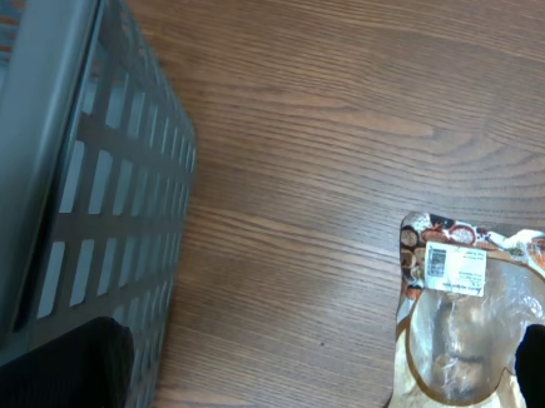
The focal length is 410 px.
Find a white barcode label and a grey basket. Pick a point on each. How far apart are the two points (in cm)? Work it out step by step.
White barcode label: pixel (454, 262), depth ≈ 33.9 cm
Grey basket: pixel (57, 133), depth ≈ 10.7 cm
Offset in the image plane ≈ 19.4 cm
Depth offset = 33.9 - 10.7 = 23.2 cm
Straight-line distance = √(offset in the image plane² + depth offset²) = √(19.4² + 23.2²) = 30.2 cm
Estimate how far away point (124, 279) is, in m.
0.205
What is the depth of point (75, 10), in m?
0.109
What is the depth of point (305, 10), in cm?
39.1
